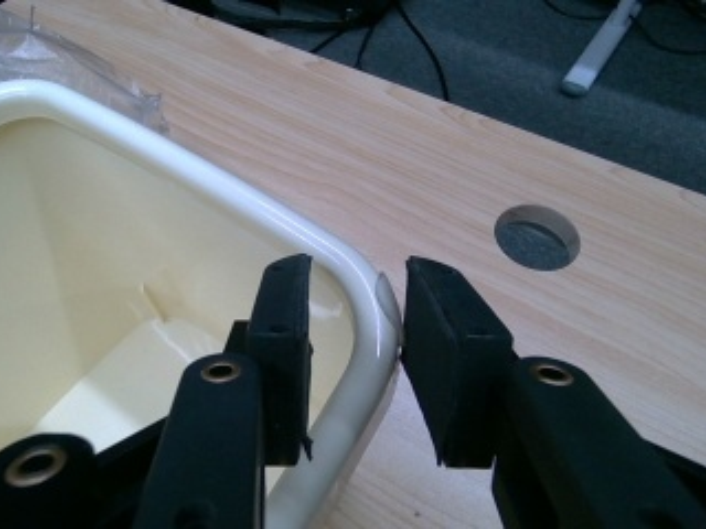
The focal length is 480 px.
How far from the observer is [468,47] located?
1.466 metres

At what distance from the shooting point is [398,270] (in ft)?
0.942

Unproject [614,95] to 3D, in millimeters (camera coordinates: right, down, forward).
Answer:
(706, -458, 1350)

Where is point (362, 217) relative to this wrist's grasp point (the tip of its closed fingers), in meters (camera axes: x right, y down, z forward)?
(0.005, -0.037, 0.195)

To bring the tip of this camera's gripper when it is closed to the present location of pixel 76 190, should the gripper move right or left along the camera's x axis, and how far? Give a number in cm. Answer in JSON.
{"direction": "left", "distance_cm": 10.8}

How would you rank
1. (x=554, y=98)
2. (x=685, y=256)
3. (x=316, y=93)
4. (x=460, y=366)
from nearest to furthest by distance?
(x=460, y=366), (x=685, y=256), (x=316, y=93), (x=554, y=98)

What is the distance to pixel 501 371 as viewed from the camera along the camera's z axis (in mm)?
71

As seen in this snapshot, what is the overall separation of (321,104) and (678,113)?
1.314 metres

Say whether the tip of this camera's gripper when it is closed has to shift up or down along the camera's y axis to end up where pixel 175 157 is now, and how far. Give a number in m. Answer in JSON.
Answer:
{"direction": "up", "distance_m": 0.035}

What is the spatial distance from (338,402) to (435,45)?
1.574 meters

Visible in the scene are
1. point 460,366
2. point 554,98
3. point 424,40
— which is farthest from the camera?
point 424,40

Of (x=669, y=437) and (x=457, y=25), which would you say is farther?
(x=457, y=25)

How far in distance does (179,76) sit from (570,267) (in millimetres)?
328

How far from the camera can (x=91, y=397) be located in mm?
235

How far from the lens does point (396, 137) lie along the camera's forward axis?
0.348m

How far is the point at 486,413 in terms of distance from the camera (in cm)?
7.2

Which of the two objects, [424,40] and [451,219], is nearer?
[451,219]

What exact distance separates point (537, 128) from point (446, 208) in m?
1.093

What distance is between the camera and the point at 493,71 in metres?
1.405

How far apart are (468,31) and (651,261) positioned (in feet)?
4.690

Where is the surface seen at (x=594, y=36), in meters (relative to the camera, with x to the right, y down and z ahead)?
(0.712, -0.677, 1.469)

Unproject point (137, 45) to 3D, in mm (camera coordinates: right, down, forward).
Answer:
(-191, -195, 411)

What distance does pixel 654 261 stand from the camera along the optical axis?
292 millimetres

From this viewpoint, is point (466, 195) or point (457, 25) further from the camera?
point (457, 25)

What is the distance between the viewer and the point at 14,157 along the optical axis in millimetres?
162

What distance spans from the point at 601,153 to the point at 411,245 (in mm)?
1129

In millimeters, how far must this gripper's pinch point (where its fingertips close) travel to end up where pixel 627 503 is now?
72
